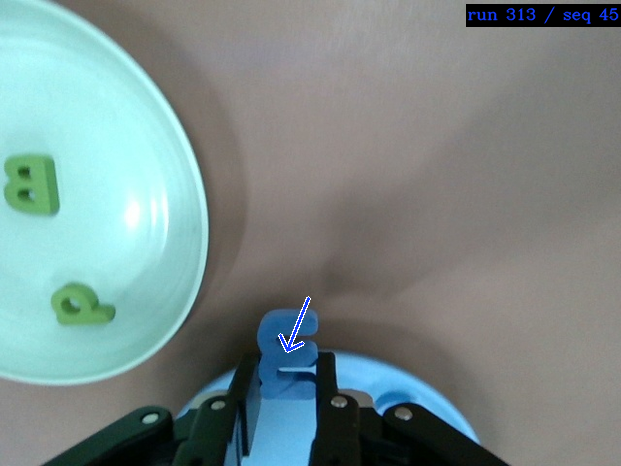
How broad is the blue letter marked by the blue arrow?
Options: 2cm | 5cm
2cm
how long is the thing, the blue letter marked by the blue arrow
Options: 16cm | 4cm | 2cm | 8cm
4cm
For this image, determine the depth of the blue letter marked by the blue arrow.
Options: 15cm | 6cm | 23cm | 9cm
15cm
